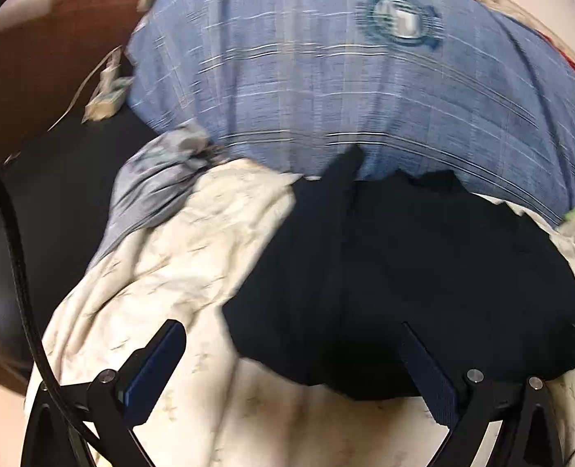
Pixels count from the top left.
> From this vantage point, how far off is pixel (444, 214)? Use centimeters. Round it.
27 cm.
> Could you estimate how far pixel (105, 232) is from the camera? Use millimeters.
251 mm.
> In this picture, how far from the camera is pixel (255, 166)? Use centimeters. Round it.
41 cm.
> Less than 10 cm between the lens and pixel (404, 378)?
No.
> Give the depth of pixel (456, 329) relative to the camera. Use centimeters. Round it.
16 cm.
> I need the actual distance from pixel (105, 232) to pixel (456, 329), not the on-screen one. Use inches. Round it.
15 in.
